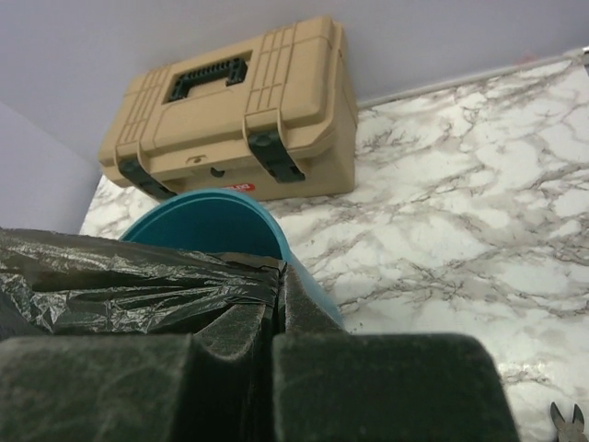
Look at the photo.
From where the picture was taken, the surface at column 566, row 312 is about 43.8 centimeters away.
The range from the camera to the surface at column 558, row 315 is 44.0 centimeters.
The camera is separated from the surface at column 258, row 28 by 62.9 centimeters.
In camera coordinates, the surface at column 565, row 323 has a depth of 43.3 centimeters.
